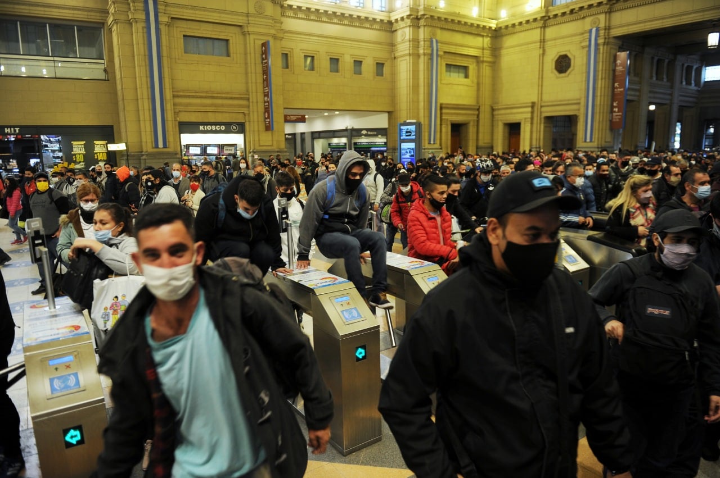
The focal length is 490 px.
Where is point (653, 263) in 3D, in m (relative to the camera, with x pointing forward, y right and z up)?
(2.84, 1.72, -0.14)

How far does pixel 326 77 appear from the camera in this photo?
24.8 m

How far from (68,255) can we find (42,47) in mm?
19887

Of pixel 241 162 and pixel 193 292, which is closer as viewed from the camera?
pixel 193 292

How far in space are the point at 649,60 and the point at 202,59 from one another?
2294cm

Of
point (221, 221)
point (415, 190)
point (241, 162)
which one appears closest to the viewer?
point (221, 221)

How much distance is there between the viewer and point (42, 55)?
19250 mm

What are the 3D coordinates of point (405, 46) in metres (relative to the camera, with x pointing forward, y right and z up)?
(25.72, 2.39, 10.20)

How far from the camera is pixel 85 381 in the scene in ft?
9.62

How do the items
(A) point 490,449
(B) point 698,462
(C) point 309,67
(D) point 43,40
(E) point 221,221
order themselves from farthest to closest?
(C) point 309,67
(D) point 43,40
(E) point 221,221
(B) point 698,462
(A) point 490,449

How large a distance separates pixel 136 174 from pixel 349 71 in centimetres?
1482

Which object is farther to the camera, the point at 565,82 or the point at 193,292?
the point at 565,82

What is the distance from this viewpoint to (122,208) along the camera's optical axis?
13.7ft

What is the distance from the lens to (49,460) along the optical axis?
2807 millimetres

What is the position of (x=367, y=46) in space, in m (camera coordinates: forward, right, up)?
(25.66, 0.40, 10.14)

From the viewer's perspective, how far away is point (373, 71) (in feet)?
85.7

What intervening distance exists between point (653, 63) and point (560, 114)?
6809 millimetres

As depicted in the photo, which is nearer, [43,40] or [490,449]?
[490,449]

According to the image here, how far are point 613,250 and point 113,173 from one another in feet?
33.1

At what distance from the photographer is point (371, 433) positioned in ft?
12.4

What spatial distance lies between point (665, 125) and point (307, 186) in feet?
84.2

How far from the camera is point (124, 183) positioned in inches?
409

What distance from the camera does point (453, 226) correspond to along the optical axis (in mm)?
6285
